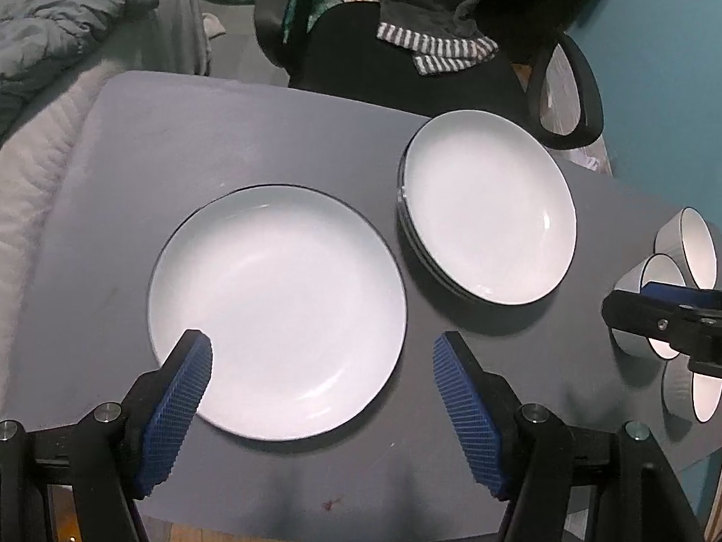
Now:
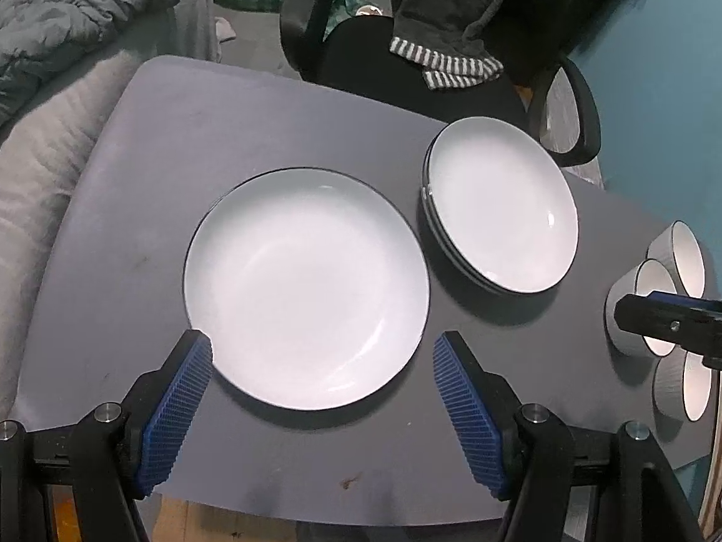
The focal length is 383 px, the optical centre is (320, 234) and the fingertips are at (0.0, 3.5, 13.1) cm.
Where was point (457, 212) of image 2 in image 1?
[438, 220]
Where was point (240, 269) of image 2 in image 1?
[209, 294]
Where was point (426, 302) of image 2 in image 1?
[401, 324]
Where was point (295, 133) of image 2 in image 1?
[264, 144]
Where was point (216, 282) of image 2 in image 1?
[183, 308]
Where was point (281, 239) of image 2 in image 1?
[250, 261]
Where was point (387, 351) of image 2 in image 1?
[363, 376]
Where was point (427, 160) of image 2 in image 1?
[403, 165]
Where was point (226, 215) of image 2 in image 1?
[189, 241]
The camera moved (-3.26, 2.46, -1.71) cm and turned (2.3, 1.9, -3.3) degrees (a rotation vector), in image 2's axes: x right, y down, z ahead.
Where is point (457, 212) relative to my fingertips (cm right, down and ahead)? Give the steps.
Same point in image 1: (438, 220)
Lens distortion: small
Without the rotation = (438, 220) rotated by (-2.3, -1.9, 3.3) degrees = (424, 242)
Disparity in x = 424 - 457 = -33 px
Pixels from centre = 424 - 320 = 104 px
Depth = (focal length * move right - pixels from centre * move ahead) / disparity = (383 * (-3.26) - 104 * (-1.71)) / (-33) = (-1248.58 - (-177.84)) / (-33) = -1070.74 / (-33) = 32.4 cm
Right of the camera ~ 12.1 cm
Down from the camera ~ -2.0 cm
Offset = (right, down, depth) - fingertips = (12.1, -2.0, 32.4) - (0.0, 3.5, 13.1) = (12.1, -5.5, 19.3) cm
Would closing now pinch that exact spot? no
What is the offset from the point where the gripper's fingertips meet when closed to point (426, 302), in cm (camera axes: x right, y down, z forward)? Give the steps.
Same point in image 1: (401, 324)
Lens distortion: small
Without the rotation = (401, 324) rotated by (-2.3, -1.9, 3.3) degrees = (383, 344)
Disparity in x = 383 - 426 = -43 px
Pixels from centre = 383 - 320 = 63 px
Depth = (focal length * move right - pixels from centre * move ahead) / disparity = (383 * (-3.26) - 63 * (-1.71)) / (-43) = (-1248.58 - (-107.73)) / (-43) = -1140.85 / (-43) = 26.5 cm
Right of the camera ~ 7.6 cm
Down from the camera ~ 4.8 cm
Offset = (right, down, depth) - fingertips = (7.6, 4.8, 26.5) - (0.0, 3.5, 13.1) = (7.6, 1.3, 13.4) cm
Would closing now pinch that exact spot? no
